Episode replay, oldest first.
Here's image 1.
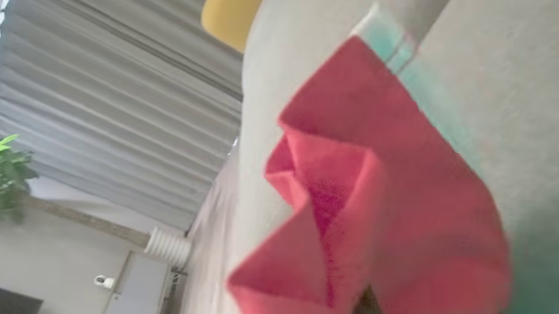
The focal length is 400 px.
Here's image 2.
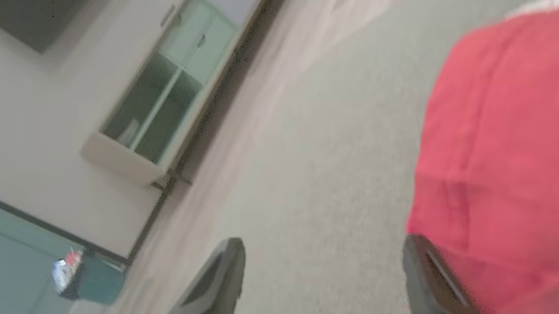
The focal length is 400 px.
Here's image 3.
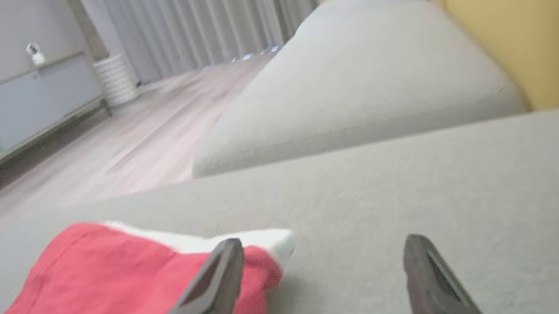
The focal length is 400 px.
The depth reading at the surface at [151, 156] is one hundred ninety-nine centimetres.
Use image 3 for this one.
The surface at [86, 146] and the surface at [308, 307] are two hundred sixty-six centimetres apart.
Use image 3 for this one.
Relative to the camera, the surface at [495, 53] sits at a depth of seventy-four centimetres.
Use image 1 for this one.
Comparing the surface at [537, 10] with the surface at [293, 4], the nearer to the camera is the surface at [537, 10].
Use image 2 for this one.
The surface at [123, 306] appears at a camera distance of one hundred eighty-four centimetres.
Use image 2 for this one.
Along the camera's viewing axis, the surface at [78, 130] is two hundred sixteen centimetres out.
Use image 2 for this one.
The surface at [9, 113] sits two hundred two centimetres from the camera.
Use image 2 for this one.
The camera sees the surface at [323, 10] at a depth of one hundred ninety-three centimetres.
